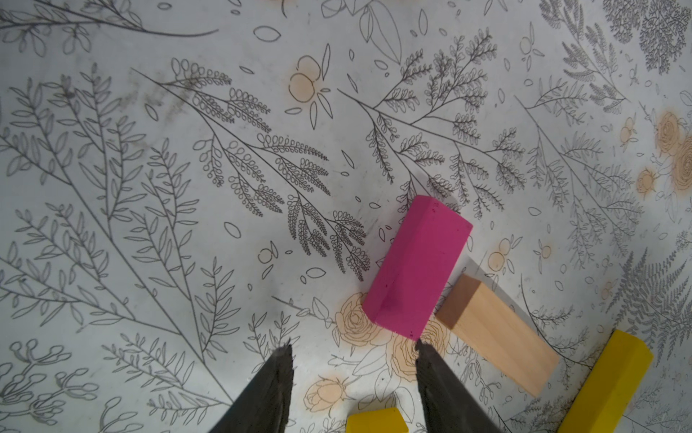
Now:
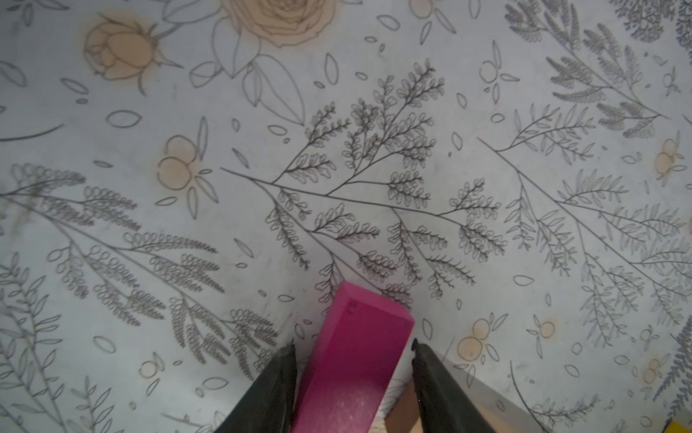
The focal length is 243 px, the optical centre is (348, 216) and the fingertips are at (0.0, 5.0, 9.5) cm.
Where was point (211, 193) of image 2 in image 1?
[328, 109]
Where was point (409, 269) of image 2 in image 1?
[462, 193]
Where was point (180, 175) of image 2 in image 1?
[306, 90]
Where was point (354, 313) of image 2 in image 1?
[436, 211]
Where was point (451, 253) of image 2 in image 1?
[490, 183]
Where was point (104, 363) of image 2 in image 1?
[230, 246]
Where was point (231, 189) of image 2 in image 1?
[343, 109]
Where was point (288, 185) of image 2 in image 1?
[384, 111]
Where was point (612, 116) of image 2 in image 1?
[598, 94]
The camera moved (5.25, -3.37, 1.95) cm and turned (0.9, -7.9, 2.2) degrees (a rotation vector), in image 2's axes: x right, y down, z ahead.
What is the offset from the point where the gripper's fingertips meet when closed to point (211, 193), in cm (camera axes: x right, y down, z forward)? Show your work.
Same point in image 1: (328, 109)
Lens distortion: small
Corrected for the turn = (328, 109) rotated by (-0.9, 7.9, -2.2) degrees = (358, 114)
Parallax in x = 358 - 211 = 147 px
Pixels from centre = 358 - 348 = 10 px
Depth = (focal length * move right - pixels from centre * move ahead) / parallax = (243 * 5.25 - 10 * 1.95) / 147 = (1275.75 - 19.5) / 147 = 1256.25 / 147 = 8.5 cm
Right of the camera = (x - centre x) * depth / focal length = (211 - 348) * 8.5 / 243 = -4.8 cm
Down from the camera = (y - centre y) * depth / focal length = (193 - 216) * 8.5 / 243 = -0.8 cm
From the fingertips = (right, down, depth) - fingertips = (-4.8, -0.8, 8.5) - (0.0, 5.0, 9.5) = (-4.8, -5.8, -1.0) cm
Between the fingers? no
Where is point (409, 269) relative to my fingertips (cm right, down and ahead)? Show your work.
Same point in image 1: (462, 193)
Lens distortion: small
Corrected for the turn = (462, 193) rotated by (-0.9, 7.9, -2.2) degrees = (505, 190)
Parallax in x = 505 - 409 = 96 px
Pixels from centre = 505 - 348 = 157 px
Depth = (focal length * move right - pixels from centre * move ahead) / parallax = (243 * 5.25 - 157 * 1.95) / 96 = (1275.75 - 306.15) / 96 = 969.6 / 96 = 10.1 cm
Right of the camera ≈ 2.6 cm
Down from the camera ≈ 2.0 cm
From the fingertips = (right, down, depth) - fingertips = (2.6, 2.0, 10.1) - (0.0, 5.0, 9.5) = (2.6, -3.0, 0.6) cm
Between the fingers? no
